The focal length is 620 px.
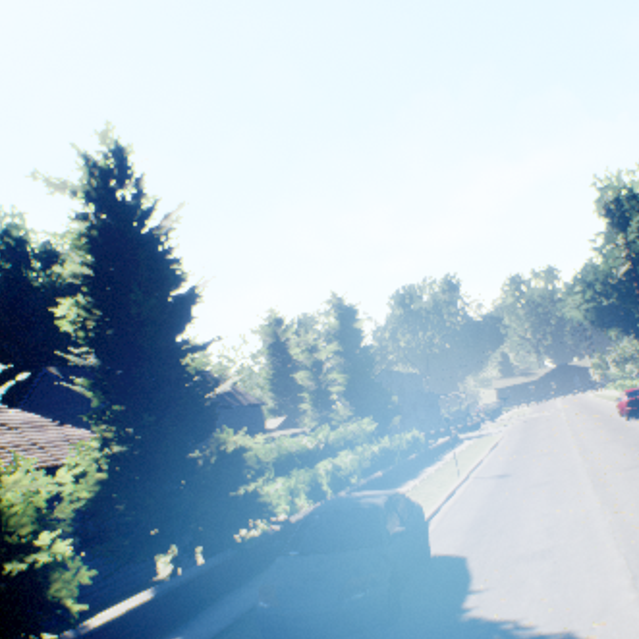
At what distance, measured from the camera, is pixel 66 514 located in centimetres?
913

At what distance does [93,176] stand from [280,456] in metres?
18.9

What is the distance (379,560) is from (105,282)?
9.65 meters

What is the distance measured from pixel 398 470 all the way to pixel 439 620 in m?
19.2

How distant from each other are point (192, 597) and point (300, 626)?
14.6ft

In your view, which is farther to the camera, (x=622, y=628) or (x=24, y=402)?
(x=24, y=402)

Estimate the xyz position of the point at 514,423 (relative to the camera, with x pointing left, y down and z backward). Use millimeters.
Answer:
(-18096, 9747, -54249)

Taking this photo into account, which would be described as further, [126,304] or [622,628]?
[126,304]

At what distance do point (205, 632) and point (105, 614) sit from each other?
1.57 meters

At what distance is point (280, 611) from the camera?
26.6ft

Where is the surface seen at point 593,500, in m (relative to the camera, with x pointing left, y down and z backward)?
(-6.42, 4.26, -13.29)

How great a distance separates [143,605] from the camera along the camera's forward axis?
34.5 feet

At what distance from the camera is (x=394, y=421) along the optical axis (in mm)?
60604

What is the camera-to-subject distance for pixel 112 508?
15.2 m

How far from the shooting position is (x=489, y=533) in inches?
495

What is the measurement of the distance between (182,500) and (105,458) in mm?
2217

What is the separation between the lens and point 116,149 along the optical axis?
16.0 m

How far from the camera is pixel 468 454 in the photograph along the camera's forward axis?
105 ft

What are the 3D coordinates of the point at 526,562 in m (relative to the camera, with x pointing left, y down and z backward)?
(-3.52, 4.16, -9.72)

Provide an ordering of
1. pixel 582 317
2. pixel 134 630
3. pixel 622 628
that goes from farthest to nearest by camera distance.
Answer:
pixel 582 317 → pixel 134 630 → pixel 622 628

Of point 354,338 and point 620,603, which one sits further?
point 354,338

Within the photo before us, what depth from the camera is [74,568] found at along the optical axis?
9.84 meters

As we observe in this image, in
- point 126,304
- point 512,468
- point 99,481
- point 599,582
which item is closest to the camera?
point 599,582
